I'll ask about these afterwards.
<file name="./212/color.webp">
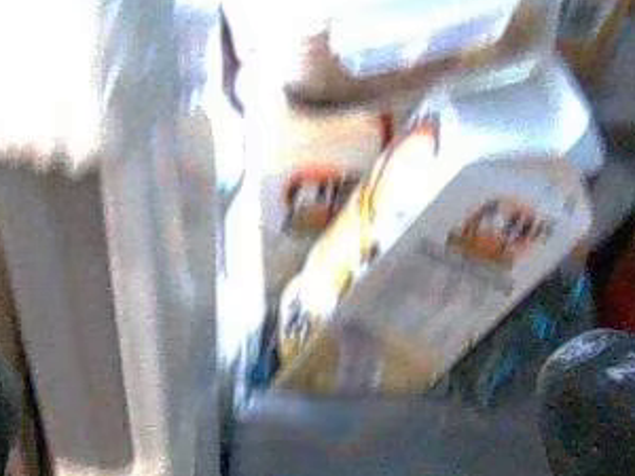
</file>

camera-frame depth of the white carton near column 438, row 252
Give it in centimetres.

37.2 centimetres

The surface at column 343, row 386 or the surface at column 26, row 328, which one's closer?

the surface at column 26, row 328

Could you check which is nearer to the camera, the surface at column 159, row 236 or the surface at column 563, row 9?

the surface at column 159, row 236

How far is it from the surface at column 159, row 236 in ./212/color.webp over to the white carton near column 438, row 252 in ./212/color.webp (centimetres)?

19.7 centimetres

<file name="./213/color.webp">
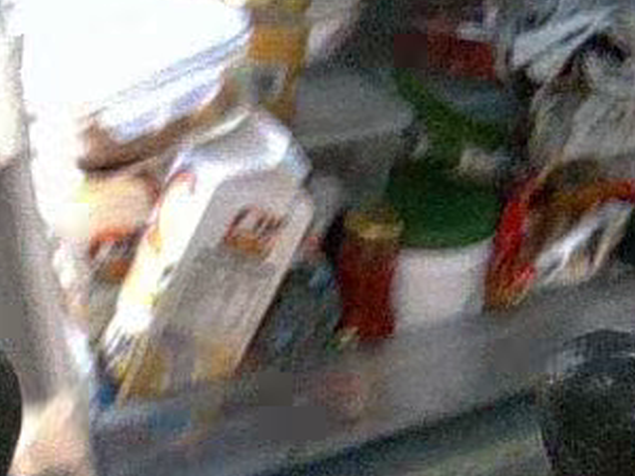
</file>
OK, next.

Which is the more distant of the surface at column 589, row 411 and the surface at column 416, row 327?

the surface at column 416, row 327

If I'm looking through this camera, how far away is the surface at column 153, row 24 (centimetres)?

46.2 centimetres

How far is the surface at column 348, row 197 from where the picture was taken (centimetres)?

57.5 centimetres

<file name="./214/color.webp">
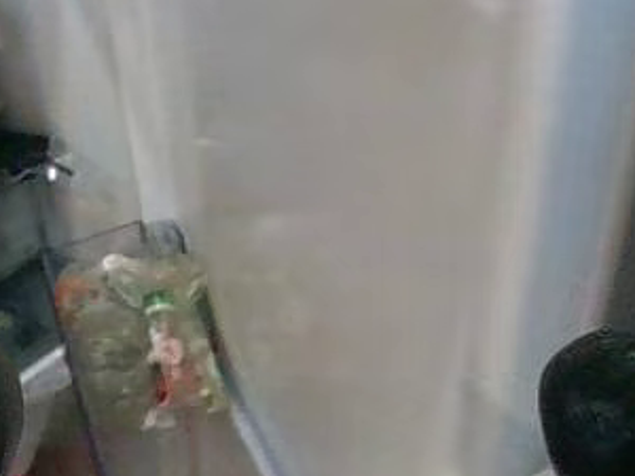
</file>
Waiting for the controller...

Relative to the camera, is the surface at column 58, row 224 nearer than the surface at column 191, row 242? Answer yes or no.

no

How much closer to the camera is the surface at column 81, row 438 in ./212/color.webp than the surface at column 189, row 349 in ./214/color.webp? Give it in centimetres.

41.3 centimetres

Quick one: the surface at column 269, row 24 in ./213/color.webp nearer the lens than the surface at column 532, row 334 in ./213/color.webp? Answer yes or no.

yes

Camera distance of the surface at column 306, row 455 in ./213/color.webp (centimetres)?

60.9 centimetres

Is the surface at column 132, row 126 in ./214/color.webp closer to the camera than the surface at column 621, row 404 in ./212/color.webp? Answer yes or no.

no

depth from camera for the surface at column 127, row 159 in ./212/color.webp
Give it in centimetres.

16.7 centimetres

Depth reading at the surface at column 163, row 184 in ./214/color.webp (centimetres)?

68.1 centimetres

